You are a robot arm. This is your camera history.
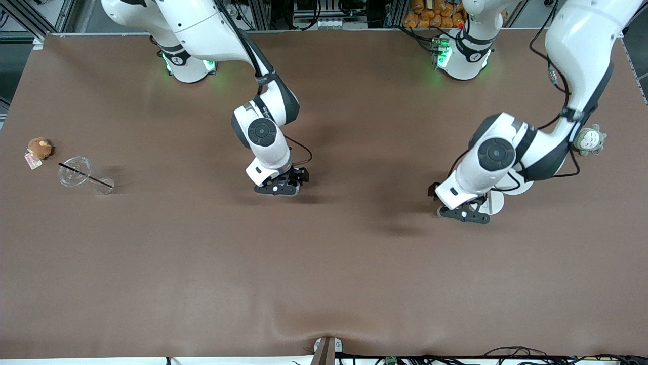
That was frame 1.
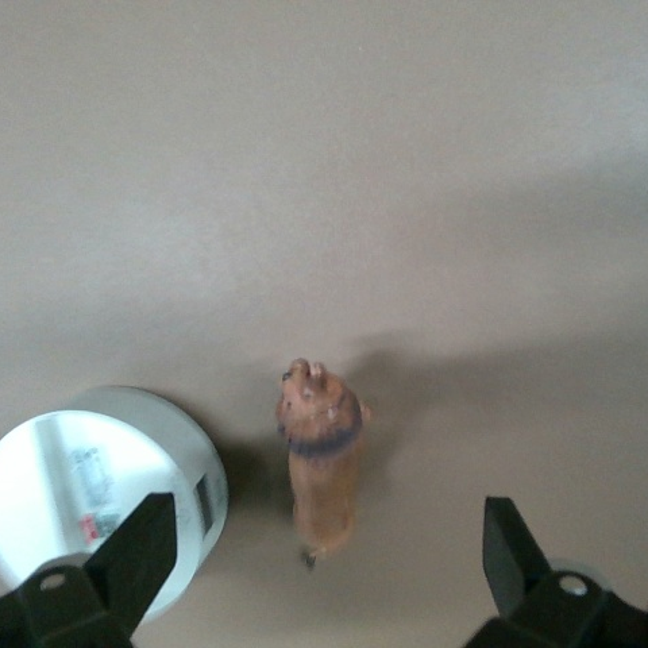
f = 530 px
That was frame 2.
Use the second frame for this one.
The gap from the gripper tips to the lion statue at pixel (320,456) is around 4 cm.
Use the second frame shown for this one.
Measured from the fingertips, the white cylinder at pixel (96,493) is 15 cm away.
